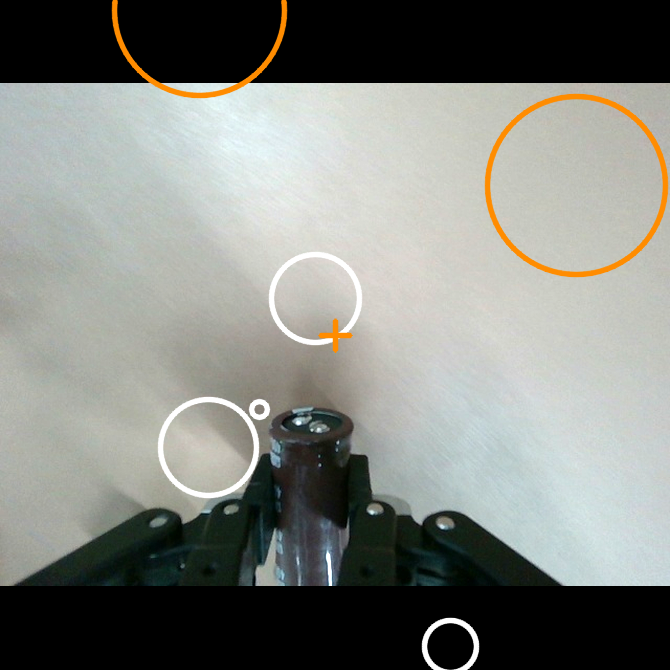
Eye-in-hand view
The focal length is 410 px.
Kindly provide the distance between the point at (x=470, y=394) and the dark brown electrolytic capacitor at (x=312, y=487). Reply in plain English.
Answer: Estimated: 8.1 centimeters.
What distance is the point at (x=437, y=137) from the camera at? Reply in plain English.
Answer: I'd estimate 15.4 centimeters.
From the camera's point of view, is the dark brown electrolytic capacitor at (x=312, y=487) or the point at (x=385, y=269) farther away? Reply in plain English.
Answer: Looks like the point at (x=385, y=269).
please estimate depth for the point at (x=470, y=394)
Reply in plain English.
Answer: Roughly 17.4 centimeters.
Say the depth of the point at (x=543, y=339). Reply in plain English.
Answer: The point at (x=543, y=339) sits about 17.1 centimeters away.
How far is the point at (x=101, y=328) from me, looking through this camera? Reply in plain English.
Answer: I'd say 16.1 centimeters.
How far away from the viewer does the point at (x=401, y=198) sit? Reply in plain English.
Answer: Depth: 15.7 centimeters.
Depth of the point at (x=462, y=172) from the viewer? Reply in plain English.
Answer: 15.7 centimeters, roughly.
